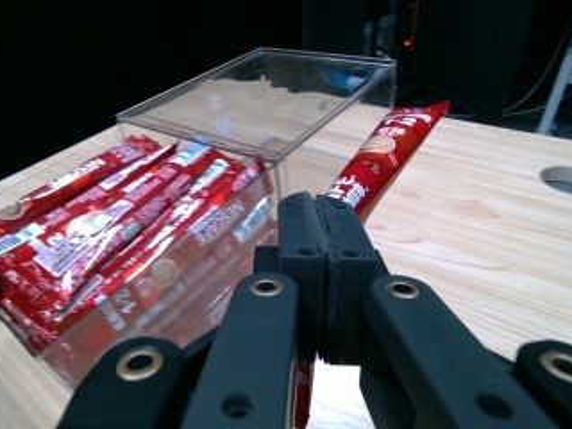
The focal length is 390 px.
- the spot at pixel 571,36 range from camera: 64.3 in.
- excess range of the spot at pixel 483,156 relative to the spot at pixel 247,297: 13.7 in.
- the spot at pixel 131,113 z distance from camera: 11.9 in.
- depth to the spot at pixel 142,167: 10.2 in.
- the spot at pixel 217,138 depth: 10.4 in.
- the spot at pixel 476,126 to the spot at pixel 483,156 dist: 2.9 in.
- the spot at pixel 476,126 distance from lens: 18.6 in.
